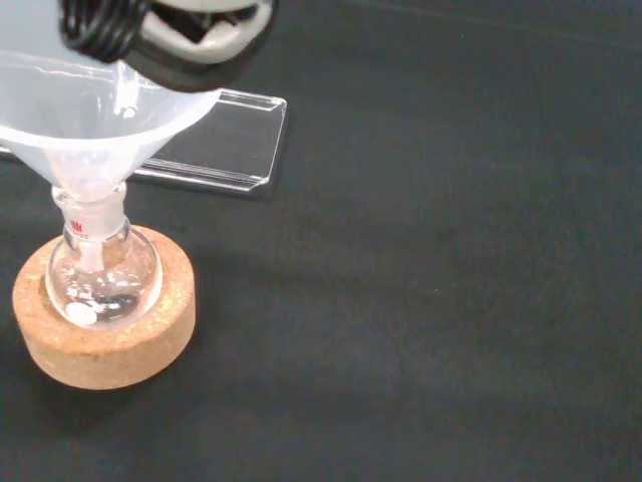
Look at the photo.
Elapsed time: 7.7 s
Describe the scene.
A small round-bottomed glass flask sits on a cork ring at the left, with a translucent funnel in its neck. A clear, flat tray-like object lies behind it. The rest of the dark surface is mostly empty, and part of a black and grey device shows at the top.

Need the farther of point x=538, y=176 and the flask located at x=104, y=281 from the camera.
point x=538, y=176

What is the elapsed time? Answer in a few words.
7.7 seconds

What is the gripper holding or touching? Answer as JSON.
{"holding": null, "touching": null, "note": "no clear contact visible"}

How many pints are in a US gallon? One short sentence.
There are 8 pints in a US gallon.

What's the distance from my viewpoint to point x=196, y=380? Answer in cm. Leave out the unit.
28.9

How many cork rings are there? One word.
One

